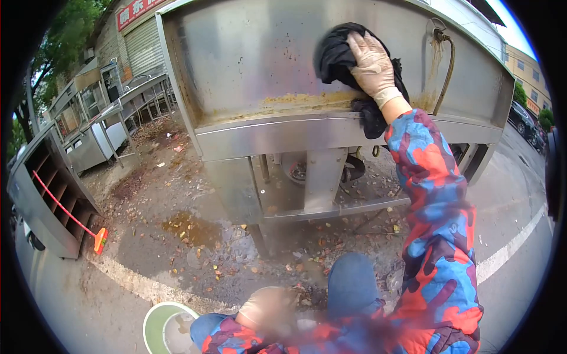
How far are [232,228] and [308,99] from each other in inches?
37.43

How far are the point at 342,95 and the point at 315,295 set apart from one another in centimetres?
87.3

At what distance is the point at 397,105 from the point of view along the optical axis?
269mm

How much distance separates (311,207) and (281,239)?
0.491 metres

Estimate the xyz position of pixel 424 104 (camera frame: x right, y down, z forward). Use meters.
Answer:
(0.408, -0.205, 0.370)

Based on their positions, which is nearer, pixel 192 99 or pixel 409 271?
pixel 409 271

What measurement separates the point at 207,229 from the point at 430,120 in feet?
4.043

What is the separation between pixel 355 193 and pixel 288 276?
74.8 centimetres

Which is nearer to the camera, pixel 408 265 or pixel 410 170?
pixel 408 265

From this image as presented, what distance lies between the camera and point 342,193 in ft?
4.010

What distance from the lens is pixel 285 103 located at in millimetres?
386

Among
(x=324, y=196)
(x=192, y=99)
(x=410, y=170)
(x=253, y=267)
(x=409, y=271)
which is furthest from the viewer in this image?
(x=253, y=267)

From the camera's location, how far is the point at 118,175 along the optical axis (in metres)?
1.653

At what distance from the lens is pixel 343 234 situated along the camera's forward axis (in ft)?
3.281

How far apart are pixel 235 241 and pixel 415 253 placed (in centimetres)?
99.8

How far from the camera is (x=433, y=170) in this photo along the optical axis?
0.208 m

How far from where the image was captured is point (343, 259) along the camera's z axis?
1.710ft

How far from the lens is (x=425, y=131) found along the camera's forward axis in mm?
233

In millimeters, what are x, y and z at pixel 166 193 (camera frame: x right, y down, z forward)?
(-1038, 162, 1363)

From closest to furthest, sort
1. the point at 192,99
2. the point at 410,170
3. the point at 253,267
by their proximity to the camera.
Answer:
the point at 410,170, the point at 192,99, the point at 253,267

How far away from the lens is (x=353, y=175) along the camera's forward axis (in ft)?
2.064

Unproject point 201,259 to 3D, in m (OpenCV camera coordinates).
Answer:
(-0.491, 0.504, 0.923)

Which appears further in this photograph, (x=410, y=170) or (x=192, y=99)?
(x=192, y=99)
